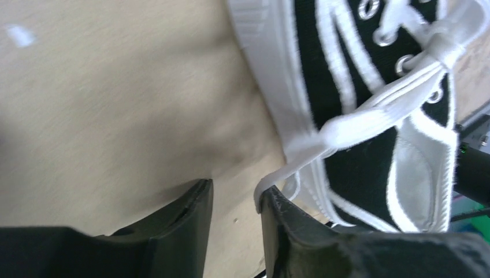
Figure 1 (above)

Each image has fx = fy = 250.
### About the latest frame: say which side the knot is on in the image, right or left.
Right.

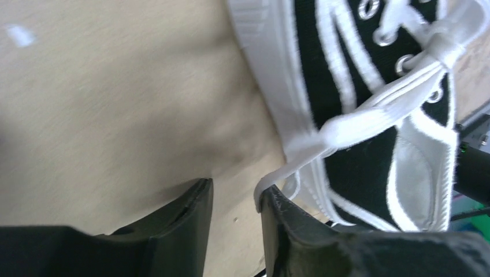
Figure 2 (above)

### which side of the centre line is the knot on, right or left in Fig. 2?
Right.

